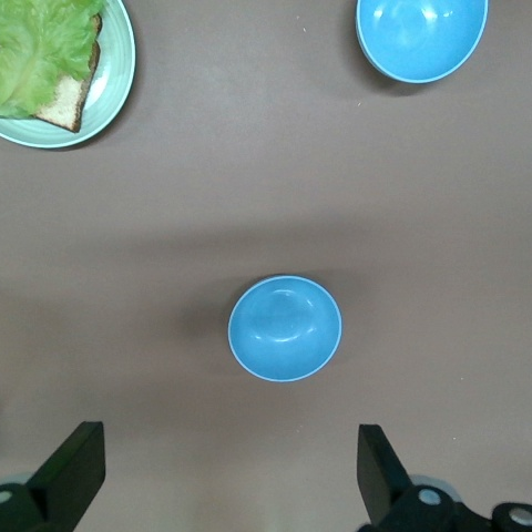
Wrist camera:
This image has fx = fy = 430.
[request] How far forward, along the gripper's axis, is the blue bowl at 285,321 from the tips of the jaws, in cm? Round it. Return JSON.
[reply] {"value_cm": 39}
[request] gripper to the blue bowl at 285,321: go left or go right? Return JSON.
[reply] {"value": "right"}
